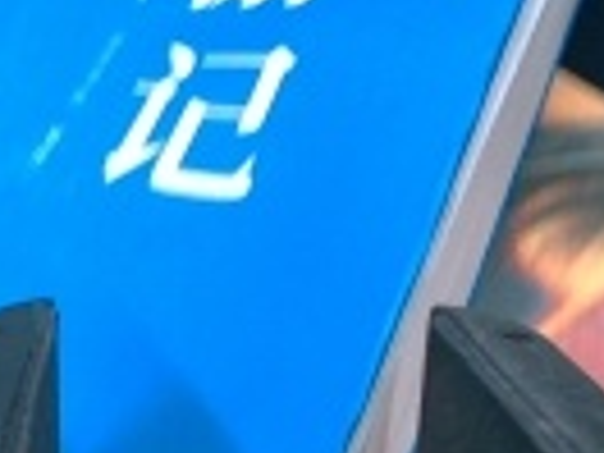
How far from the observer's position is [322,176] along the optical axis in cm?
12.3

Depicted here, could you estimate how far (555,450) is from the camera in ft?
0.24

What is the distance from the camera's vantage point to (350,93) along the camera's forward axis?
138 mm

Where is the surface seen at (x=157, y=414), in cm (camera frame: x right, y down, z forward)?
(-1.5, 2.0, 10.4)

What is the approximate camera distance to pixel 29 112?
14.3cm

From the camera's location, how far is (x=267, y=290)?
0.10 m

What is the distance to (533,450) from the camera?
0.242ft

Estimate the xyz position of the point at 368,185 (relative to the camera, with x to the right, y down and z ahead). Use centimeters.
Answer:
(0.7, -0.4, 11.5)

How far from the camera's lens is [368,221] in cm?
10.7

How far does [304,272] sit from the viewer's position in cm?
10.3

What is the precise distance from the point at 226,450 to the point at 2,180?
5.5 centimetres

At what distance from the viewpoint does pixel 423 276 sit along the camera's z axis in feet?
0.34

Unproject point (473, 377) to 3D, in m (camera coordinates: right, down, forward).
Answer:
(0.014, 0.012, 0.083)

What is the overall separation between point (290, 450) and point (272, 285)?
0.055 ft

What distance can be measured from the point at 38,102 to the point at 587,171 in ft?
0.28

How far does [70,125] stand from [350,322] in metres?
0.06
